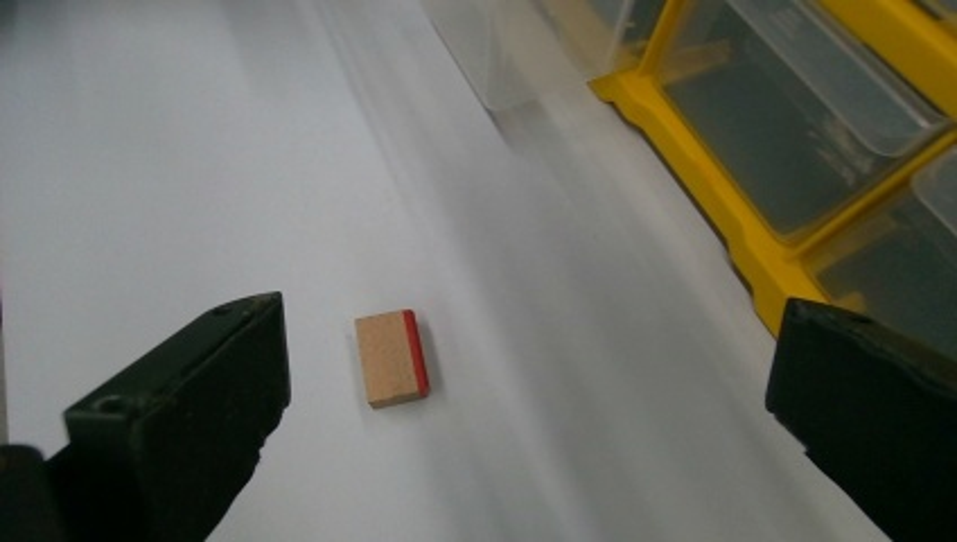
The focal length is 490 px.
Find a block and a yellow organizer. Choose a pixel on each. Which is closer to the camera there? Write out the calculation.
Block: at (391, 360), depth ≈ 19.7 cm
Yellow organizer: at (723, 213), depth ≈ 23.3 cm
Comparison: 19.7 < 23.3
Closer: block
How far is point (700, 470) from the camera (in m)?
0.197
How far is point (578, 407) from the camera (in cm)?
20.6
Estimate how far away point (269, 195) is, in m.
0.244
